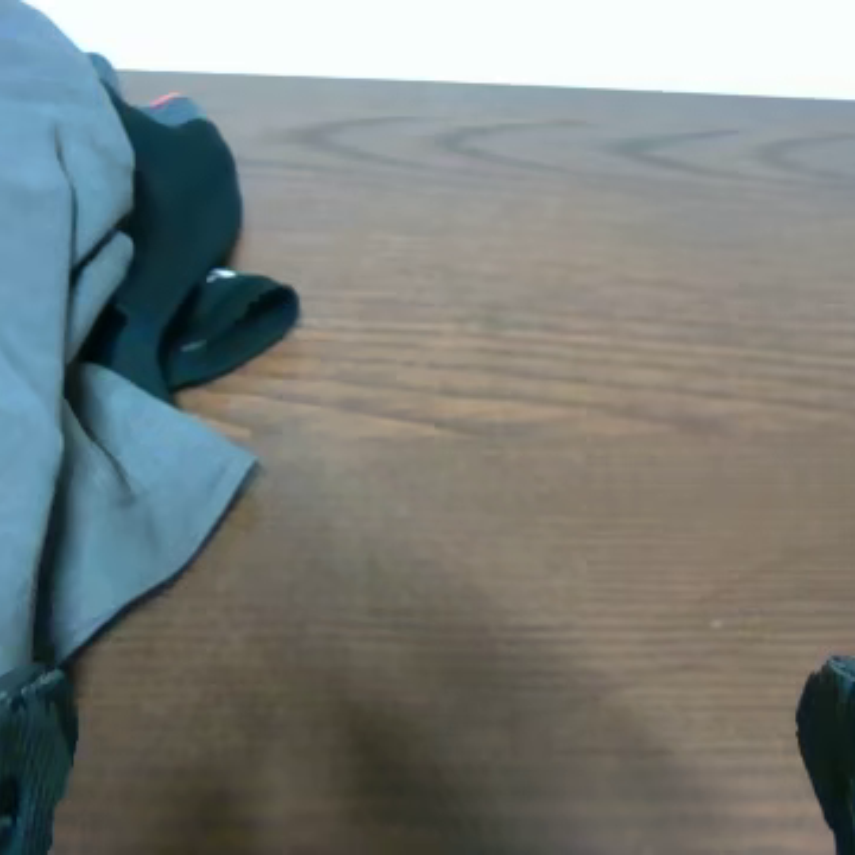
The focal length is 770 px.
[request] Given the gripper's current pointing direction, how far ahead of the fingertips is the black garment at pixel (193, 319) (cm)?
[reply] 21.5 centimetres.
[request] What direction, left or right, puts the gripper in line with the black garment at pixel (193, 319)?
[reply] Left.
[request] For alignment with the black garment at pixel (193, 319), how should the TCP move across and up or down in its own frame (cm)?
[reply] 9.5 centimetres to the left, then 2.1 centimetres down.
